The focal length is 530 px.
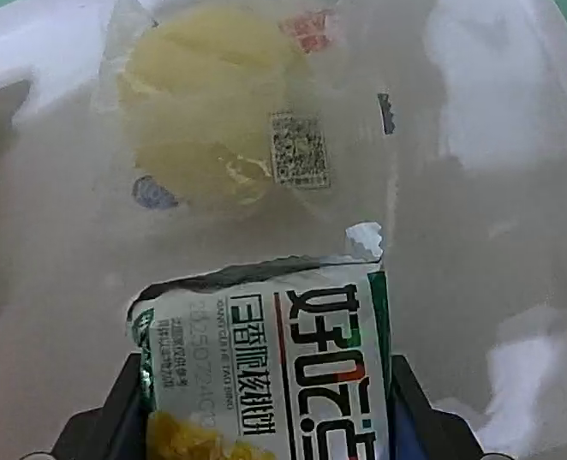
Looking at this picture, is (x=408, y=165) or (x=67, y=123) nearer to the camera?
(x=408, y=165)

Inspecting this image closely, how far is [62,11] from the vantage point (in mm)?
203

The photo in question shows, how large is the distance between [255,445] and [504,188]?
109 millimetres

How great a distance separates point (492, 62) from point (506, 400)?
0.112 m

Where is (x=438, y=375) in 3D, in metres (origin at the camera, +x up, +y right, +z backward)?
(-0.041, 0.044, -0.140)

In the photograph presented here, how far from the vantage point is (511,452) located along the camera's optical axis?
0.129 metres

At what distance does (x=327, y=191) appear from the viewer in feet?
0.530

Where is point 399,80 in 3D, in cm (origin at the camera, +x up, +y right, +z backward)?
(5.0, 4.0, -17.1)

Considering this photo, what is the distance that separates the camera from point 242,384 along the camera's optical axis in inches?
3.91

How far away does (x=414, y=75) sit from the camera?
0.561 feet

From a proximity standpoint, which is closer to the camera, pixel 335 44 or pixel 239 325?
pixel 239 325

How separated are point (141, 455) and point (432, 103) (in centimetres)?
13.6

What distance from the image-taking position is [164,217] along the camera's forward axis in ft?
0.547

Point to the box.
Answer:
[525, 195]

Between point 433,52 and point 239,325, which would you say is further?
point 433,52

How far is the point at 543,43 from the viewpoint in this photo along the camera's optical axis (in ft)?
0.550

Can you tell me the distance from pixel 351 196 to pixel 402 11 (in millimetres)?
77

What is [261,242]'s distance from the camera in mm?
159
